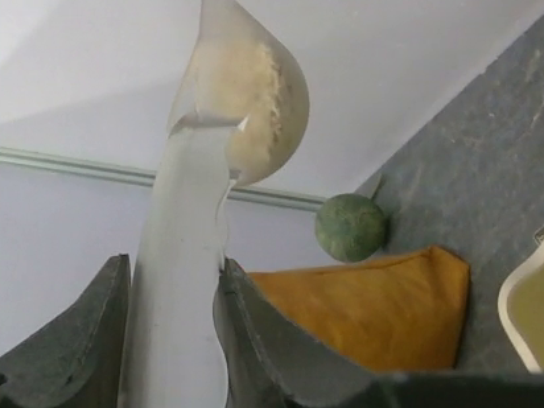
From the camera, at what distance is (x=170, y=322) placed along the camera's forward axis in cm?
13.1

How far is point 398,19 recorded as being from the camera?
75.6 centimetres

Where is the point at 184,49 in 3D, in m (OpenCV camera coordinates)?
(-0.131, -0.228, 0.828)

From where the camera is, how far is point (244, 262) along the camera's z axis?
4.124 feet

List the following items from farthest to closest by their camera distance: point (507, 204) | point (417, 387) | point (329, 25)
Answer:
point (329, 25), point (507, 204), point (417, 387)

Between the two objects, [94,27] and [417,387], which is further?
[94,27]

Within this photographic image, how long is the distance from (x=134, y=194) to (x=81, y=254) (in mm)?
173

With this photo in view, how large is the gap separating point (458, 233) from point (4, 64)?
2.415 feet

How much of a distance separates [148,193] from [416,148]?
0.566m

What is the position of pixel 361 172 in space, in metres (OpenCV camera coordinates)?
(0.172, -0.064, 1.182)

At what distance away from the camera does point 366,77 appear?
0.877 m

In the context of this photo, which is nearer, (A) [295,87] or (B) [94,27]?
(A) [295,87]

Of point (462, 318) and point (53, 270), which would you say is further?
point (53, 270)

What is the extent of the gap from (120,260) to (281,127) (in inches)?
2.55

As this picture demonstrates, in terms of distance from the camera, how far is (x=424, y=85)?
0.888 m

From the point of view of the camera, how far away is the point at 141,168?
120.8 cm

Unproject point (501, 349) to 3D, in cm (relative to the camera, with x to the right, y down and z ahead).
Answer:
(25.3, 16.3, 69.0)

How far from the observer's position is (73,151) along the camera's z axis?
1144 millimetres

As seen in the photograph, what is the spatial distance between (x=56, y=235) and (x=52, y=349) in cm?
115.0

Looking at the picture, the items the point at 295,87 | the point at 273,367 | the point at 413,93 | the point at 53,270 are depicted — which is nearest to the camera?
the point at 273,367

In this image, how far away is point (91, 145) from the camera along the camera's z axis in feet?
3.688

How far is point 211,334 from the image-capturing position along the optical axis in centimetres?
13.1

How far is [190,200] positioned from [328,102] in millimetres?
820
